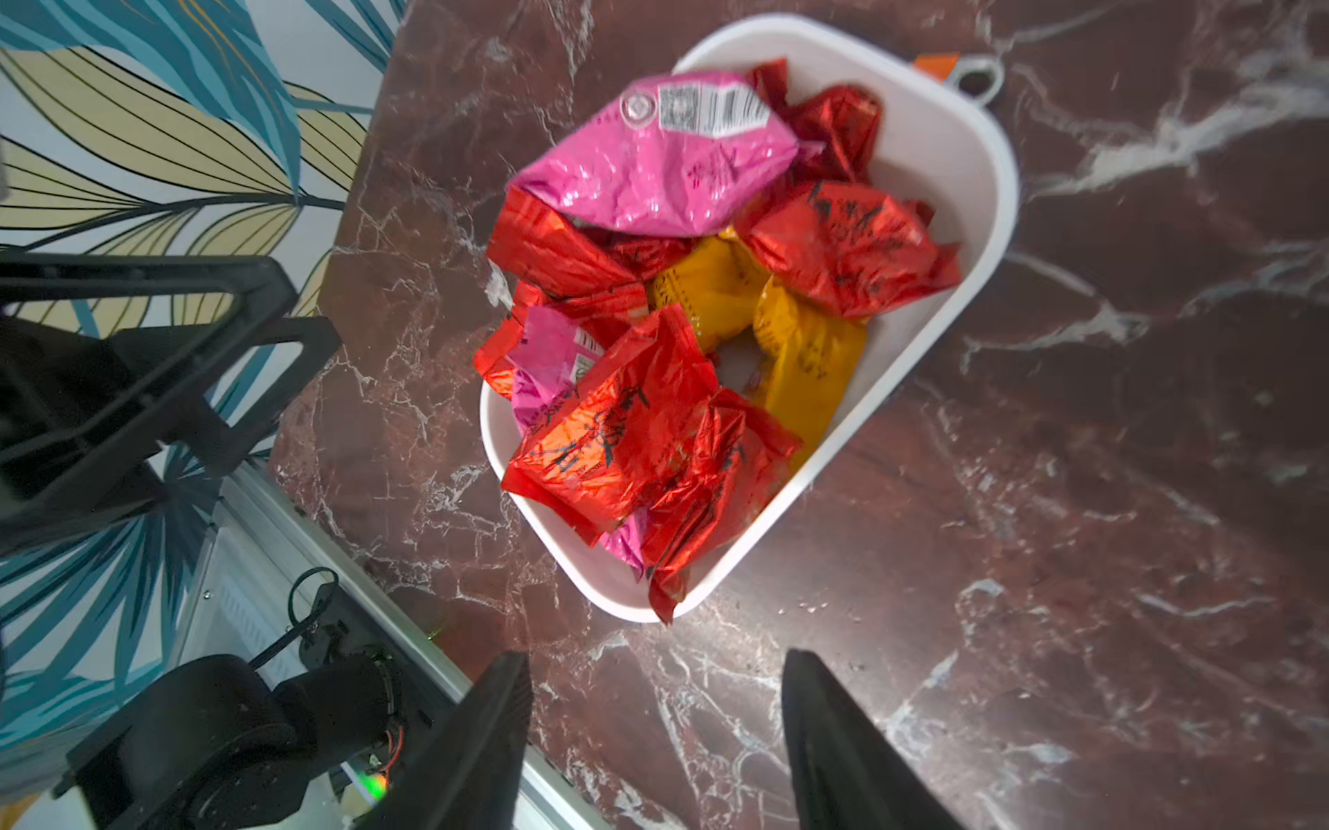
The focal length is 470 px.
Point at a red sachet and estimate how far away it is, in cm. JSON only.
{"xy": [846, 246], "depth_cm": 19.3}
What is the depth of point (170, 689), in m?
0.257
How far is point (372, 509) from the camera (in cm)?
39.6
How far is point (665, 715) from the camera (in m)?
0.269
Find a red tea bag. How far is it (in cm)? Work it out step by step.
Position in the image: (713, 503)
Opposite edges: (655, 610), (763, 410)
Span in pixels = sqrt((763 - 655)^2 + (610 - 410)^2) = 227 px
Actual span: about 8.3 cm
Distance from the camera = focal length * actual span / span in pixels = 470 * 8.3 / 227 = 17.2 cm
